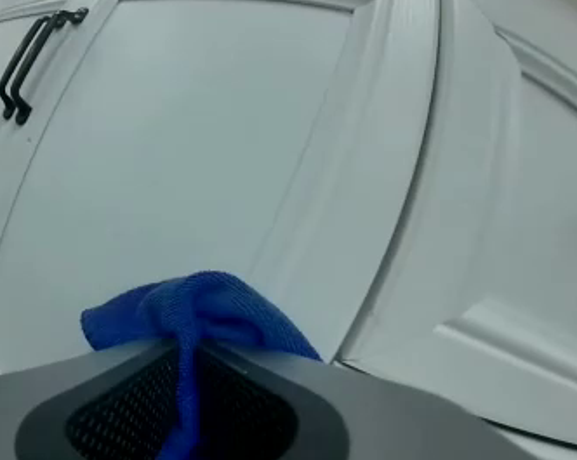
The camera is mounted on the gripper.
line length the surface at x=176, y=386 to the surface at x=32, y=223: 150 millimeters
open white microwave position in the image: open white microwave not found
